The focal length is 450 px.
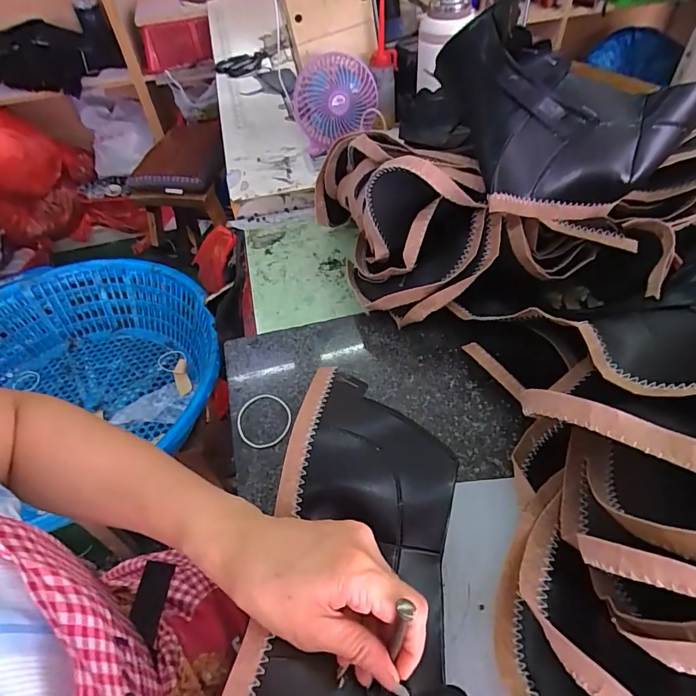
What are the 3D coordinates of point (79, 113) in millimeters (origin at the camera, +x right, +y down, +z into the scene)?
(-853, -745, 1414)

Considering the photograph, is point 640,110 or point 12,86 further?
point 12,86

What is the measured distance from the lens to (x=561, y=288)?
1.724 feet

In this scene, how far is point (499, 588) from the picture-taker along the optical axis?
29.7 centimetres

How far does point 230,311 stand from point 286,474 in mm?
377

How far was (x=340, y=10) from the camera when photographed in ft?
2.031

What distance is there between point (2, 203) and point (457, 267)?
1.516 metres

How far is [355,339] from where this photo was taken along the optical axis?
479 mm

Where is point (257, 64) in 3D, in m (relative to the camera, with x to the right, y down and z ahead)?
(-0.179, -0.562, 0.882)

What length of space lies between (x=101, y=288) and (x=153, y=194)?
40.9 centimetres

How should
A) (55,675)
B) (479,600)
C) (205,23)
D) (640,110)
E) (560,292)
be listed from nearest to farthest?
(55,675) → (479,600) → (640,110) → (560,292) → (205,23)

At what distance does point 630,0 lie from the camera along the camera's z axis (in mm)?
1382

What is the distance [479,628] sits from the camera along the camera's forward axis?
283 millimetres

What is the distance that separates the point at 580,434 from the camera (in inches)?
12.83

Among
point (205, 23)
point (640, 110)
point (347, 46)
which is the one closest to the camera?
point (640, 110)

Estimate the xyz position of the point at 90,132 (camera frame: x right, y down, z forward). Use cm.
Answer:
(-84.2, -70.4, 145.5)

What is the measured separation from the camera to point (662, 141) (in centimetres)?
39.4

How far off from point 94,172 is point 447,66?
1501mm

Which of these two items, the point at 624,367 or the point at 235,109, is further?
the point at 235,109

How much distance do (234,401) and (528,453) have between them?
269mm

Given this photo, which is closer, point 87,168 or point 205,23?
point 205,23

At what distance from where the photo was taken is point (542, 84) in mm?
383

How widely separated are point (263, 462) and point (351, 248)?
13.22 inches
